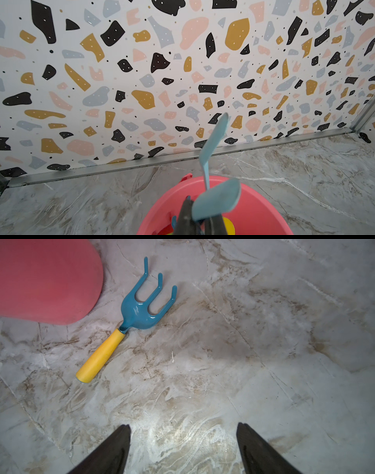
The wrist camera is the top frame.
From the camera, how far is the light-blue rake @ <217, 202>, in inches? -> ~3.1 inches
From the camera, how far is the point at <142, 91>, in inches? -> ~16.0 inches
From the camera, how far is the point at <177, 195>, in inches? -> ~10.5 inches
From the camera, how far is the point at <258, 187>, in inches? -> ~18.3 inches
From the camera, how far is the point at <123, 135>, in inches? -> ~18.6 inches
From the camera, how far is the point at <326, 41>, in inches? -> ~16.5 inches
